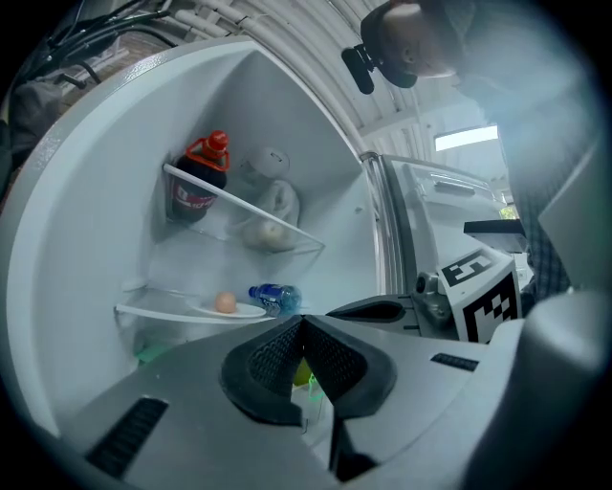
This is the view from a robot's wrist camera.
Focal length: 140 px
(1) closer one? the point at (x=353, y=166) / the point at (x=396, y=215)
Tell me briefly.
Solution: The point at (x=396, y=215), by the look of it.
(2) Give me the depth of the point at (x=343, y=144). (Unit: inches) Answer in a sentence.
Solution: I'd say 12.7 inches.
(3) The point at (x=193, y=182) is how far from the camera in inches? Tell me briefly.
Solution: Somewhere near 7.1 inches.
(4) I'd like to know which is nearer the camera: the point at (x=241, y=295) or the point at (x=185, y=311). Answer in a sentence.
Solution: The nearer one is the point at (x=185, y=311).
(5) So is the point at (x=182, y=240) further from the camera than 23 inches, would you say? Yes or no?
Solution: no
